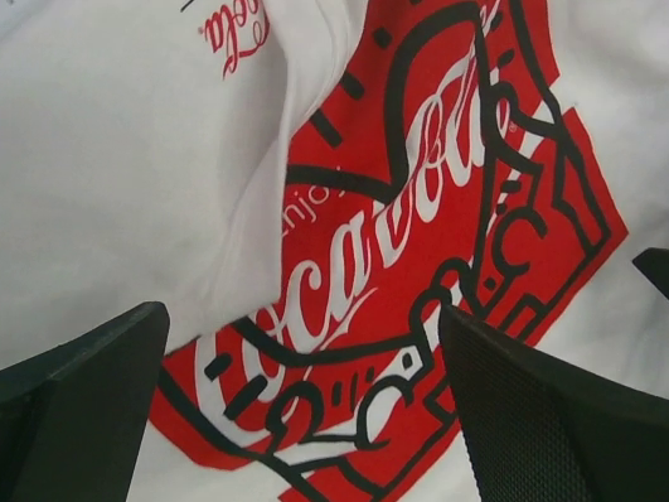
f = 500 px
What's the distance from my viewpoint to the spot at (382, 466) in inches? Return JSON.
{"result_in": 10.8}

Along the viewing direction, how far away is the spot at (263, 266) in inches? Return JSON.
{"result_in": 8.2}

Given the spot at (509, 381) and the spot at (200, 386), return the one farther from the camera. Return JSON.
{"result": "spot at (200, 386)"}

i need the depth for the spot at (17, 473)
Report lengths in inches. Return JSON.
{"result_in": 2.7}

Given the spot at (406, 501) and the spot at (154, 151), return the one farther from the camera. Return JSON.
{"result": "spot at (406, 501)"}

